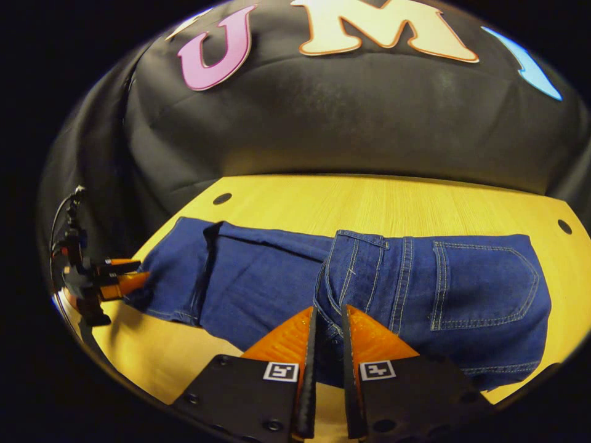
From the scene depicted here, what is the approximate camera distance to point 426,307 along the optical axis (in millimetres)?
128

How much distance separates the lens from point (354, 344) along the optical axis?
0.083 metres

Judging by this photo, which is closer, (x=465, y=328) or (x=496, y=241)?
(x=465, y=328)

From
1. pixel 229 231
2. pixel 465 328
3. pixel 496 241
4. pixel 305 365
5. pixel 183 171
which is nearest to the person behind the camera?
pixel 305 365

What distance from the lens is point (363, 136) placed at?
1.161 feet

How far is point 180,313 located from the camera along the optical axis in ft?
0.628

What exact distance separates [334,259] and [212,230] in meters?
0.220

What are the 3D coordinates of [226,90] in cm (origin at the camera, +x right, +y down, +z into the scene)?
(-18.8, -35.5, 35.7)

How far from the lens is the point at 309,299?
196mm

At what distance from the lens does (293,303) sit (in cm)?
19.7

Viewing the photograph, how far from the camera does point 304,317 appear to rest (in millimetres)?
123

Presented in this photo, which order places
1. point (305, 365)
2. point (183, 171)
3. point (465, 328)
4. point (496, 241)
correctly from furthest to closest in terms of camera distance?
point (183, 171), point (496, 241), point (465, 328), point (305, 365)

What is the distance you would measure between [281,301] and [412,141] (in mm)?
391

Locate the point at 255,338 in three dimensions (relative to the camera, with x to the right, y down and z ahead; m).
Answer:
(-0.047, 0.133, 0.167)

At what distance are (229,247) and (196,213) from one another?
0.816 feet

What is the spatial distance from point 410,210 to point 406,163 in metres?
0.140

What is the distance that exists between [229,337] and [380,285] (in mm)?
173

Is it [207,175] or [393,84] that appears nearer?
[393,84]

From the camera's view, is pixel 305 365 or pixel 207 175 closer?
pixel 305 365

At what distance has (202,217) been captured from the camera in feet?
1.455

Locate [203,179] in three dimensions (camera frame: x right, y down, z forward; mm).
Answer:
(-312, -155, 596)

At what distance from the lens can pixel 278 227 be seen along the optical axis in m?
0.343

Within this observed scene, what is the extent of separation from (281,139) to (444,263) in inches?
16.83
